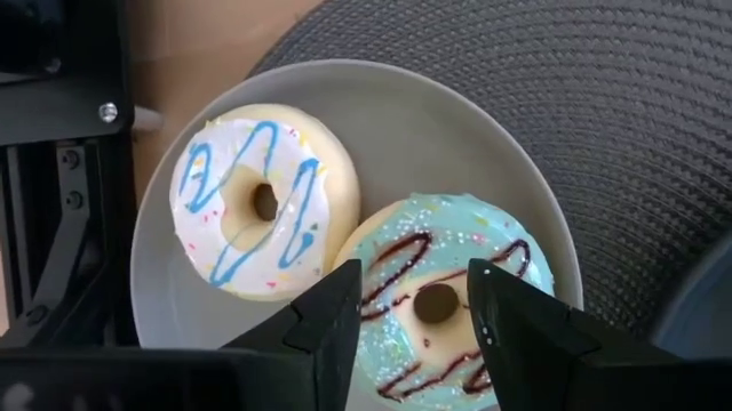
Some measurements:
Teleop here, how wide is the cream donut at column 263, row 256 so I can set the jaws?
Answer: approx. 7.5 cm
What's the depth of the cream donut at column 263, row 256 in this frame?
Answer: approx. 14.8 cm
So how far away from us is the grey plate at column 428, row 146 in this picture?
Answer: approx. 14.8 cm
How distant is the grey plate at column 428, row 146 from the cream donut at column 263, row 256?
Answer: approx. 7.9 cm
